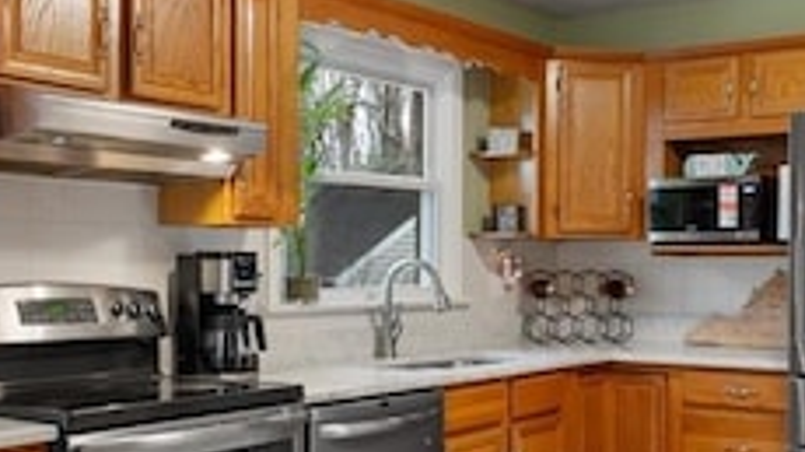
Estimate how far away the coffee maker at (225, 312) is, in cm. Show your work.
Edge pixels: (218, 250), (218, 374)
True size: about 36.7 cm
Size in the image = 374 - 250 = 124 px
Focal length: about 1180 px
Distance = focal length * true size / size in the image = 1180 * 36.7 / 124 = 349.2 cm
